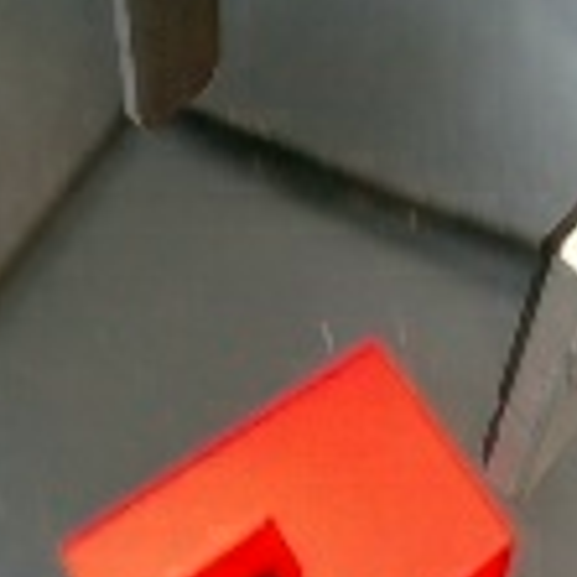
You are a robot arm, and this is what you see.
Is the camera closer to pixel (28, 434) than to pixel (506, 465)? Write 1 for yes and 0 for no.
0

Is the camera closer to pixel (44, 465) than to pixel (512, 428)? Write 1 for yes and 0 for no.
0

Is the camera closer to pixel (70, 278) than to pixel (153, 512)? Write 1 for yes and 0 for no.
0

